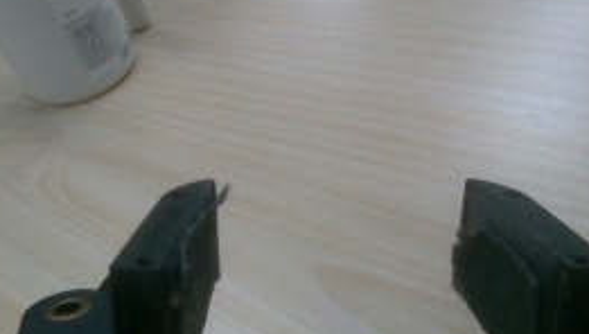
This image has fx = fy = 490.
Give the depth of the printed label at <86, 19> relative to the camera. Give it in m. -> 0.277
I wonder if point <95, 283> is further away from the camera than point <240, 125>. Answer yes or no. -> No.
Which is at a greater distance from the camera, point <269, 283> or point <513, 122>? -> point <513, 122>
What is the Euclidean distance between the printed label at <86, 19> and point <269, 283>, in m? -> 0.192
Depth comparison between point <183, 296> and point <77, 235>: which is farther? -> point <77, 235>
In the actual world, point <77, 235> is how far from point <348, 7>, in m? -> 0.219
Range to point <348, 7>, in m? -> 0.327
